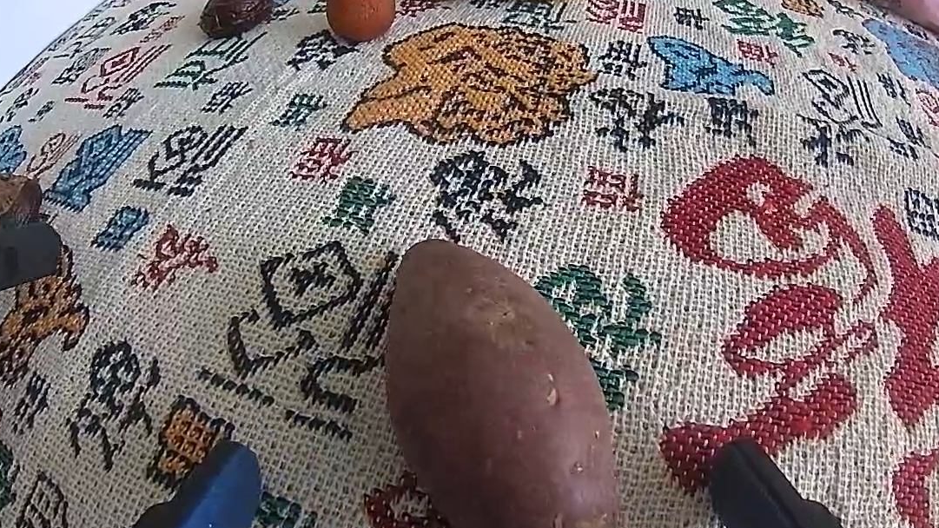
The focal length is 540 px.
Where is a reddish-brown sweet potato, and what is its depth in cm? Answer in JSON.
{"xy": [504, 419], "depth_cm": 8.4}
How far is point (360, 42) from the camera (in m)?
0.22
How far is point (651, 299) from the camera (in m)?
0.14
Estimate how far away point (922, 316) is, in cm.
12.9
